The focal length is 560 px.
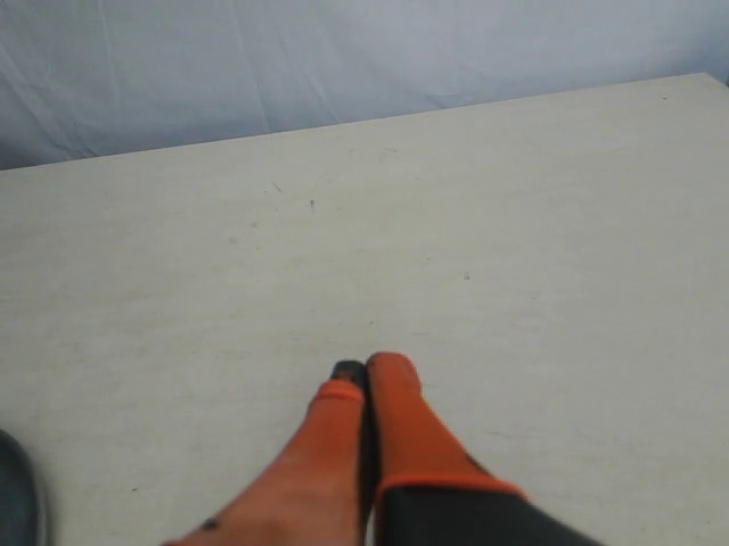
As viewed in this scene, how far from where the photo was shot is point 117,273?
1.555 ft

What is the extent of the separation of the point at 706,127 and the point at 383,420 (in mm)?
555

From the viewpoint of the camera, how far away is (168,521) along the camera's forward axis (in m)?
0.291

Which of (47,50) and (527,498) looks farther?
(47,50)

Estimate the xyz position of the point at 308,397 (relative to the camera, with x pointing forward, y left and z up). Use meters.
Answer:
(0.341, 0.033, -0.090)

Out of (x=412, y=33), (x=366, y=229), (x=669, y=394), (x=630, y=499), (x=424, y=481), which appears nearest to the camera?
(x=424, y=481)

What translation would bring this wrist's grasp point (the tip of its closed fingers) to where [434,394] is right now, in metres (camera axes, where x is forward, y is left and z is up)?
(0.209, -0.041, -0.051)

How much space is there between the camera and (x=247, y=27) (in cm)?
60.9

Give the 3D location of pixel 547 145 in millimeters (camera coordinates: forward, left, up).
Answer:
(543, -178, 101)

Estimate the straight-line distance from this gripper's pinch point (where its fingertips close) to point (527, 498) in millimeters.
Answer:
192

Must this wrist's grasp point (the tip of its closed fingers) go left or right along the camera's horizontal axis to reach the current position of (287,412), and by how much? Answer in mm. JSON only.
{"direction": "left", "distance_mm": 46}

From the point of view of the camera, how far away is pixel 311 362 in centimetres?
36.3

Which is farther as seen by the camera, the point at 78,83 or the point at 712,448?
the point at 78,83

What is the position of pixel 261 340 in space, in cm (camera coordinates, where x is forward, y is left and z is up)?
(38.5, 6.9, -6.3)

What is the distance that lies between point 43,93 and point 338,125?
0.343m

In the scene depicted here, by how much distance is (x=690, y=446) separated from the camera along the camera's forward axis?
28.2 cm

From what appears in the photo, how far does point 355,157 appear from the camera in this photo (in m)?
0.581

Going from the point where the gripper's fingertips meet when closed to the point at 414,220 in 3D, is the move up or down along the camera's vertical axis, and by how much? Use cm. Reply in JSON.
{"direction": "up", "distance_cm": 5.9}

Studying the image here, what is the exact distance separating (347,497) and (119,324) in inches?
15.60

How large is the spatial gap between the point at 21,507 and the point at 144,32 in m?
0.488

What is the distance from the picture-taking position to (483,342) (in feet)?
1.164

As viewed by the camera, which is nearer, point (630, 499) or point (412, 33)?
point (630, 499)

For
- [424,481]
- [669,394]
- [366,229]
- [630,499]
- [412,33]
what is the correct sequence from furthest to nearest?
1. [412,33]
2. [366,229]
3. [669,394]
4. [630,499]
5. [424,481]

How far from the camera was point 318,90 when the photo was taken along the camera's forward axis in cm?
66.0

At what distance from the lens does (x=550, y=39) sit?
628 mm

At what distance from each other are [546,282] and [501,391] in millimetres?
101

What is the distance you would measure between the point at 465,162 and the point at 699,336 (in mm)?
265
